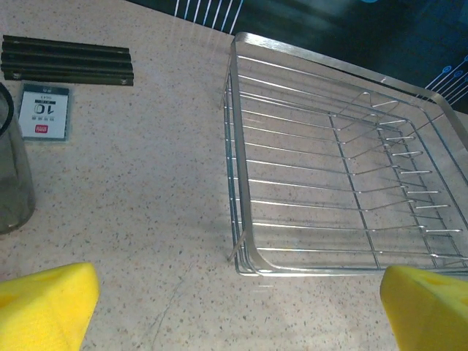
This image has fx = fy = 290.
Prompt: Which way should the gripper drift, right or left, to bump into the smoky cup located at (11, 175)?
Response: left

Prompt: A rangefinder aimed at the small card located at (44, 111) accidentally measured the smoky cup located at (11, 175) instead. Is the resulting reading for the small card located at (44, 111) too low or too high?
Response: too low

Prompt: For a loop over y counting down from height-1 in top-left-origin pixel coordinates, which is reached first, the smoky cup located at (11, 175) or the small card located at (44, 111)?
Response: the smoky cup

Prompt: To bring the small card located at (44, 111) and the gripper together by moving only the small card located at (44, 111), which way should it go in the camera view: left or right?
Response: right

Prompt: Sweeping upward from the bottom border of the picture, would the small card located at (44, 111) be reached after the smoky cup located at (11, 175)?
Response: yes

Prompt: To bring the smoky cup located at (11, 175) within the gripper's grasp, should the gripper travel toward the camera image's right side?
Response: no

